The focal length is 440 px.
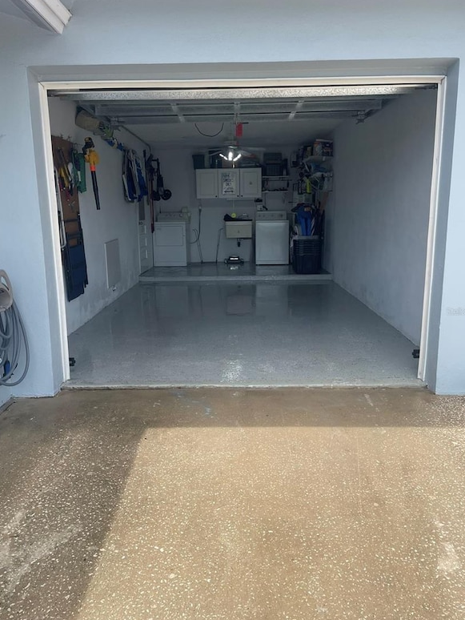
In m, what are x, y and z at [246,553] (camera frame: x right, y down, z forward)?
(0.06, 0.95, 1.71)

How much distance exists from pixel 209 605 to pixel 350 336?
328 centimetres

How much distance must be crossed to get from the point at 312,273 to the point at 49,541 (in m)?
6.78

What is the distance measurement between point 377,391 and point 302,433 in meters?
0.84

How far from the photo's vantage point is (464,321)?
299 cm

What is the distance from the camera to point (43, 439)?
2565mm

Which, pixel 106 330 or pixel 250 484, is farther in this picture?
pixel 106 330

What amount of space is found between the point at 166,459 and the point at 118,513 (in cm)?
44

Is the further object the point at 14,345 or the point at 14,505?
the point at 14,345

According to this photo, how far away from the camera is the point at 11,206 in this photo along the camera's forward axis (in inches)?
113

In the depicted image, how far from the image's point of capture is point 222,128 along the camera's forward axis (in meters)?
6.88

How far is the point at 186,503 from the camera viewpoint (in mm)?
1995

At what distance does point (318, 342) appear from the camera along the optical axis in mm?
4226

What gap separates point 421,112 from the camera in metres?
3.90

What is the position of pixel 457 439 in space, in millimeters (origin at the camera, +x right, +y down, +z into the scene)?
(1282, 737, 2506)

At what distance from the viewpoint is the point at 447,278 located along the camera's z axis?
2.93 metres

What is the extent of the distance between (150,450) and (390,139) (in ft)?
13.4

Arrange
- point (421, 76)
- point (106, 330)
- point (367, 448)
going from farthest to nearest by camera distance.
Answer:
1. point (106, 330)
2. point (421, 76)
3. point (367, 448)

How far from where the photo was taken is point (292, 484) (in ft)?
6.98

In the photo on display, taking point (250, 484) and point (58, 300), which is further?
point (58, 300)

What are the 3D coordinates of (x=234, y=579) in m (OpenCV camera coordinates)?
(0.01, 0.97, 1.59)

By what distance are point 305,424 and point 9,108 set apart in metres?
2.70

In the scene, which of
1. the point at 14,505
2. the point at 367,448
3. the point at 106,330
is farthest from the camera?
the point at 106,330
